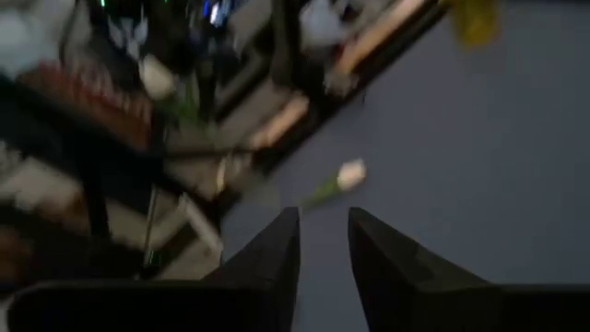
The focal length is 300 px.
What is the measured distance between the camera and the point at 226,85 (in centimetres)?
104.8

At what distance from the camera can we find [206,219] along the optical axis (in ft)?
2.24

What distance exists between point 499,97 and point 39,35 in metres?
5.24

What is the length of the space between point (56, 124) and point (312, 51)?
1.578 feet

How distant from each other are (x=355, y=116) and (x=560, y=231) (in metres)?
0.38

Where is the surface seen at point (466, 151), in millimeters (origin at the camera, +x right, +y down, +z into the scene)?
(230, -21, 404)

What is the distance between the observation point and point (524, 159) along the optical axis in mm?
352

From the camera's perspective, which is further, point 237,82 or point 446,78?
point 237,82

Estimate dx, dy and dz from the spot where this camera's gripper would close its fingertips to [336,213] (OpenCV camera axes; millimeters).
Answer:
(53, 57, 383)

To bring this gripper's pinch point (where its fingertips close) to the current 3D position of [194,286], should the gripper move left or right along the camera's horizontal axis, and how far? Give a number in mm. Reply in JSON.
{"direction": "left", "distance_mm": 23}

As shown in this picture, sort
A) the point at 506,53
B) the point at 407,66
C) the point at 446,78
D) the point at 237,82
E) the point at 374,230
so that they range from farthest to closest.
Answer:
the point at 237,82
the point at 407,66
the point at 446,78
the point at 506,53
the point at 374,230

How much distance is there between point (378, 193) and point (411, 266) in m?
0.41

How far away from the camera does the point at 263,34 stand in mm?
947

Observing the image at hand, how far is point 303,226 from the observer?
0.52 m

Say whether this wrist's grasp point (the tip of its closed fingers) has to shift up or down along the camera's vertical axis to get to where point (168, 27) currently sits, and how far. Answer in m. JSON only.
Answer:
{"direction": "up", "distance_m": 0.212}

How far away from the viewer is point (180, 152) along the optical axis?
603 millimetres

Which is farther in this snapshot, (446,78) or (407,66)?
(407,66)

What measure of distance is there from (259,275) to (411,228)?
1.231ft

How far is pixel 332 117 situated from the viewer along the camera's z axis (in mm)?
651

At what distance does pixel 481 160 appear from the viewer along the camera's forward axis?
38.4 cm

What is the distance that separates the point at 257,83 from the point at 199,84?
57.5 cm

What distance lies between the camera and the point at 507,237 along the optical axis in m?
0.32

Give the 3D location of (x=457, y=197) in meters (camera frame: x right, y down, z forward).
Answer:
(0.203, 0.039, 0.378)

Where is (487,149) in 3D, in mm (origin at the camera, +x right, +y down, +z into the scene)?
(247, -23, 387)

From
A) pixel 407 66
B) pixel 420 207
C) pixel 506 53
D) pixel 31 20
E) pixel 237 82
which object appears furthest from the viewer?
pixel 31 20

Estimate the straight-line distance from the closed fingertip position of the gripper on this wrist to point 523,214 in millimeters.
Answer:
318
